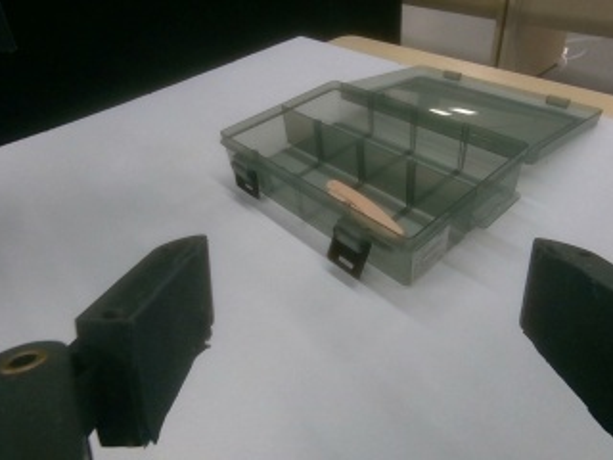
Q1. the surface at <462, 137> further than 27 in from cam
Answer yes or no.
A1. no

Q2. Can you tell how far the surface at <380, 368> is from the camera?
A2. 8.3 in

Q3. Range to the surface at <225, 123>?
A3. 17.3 in

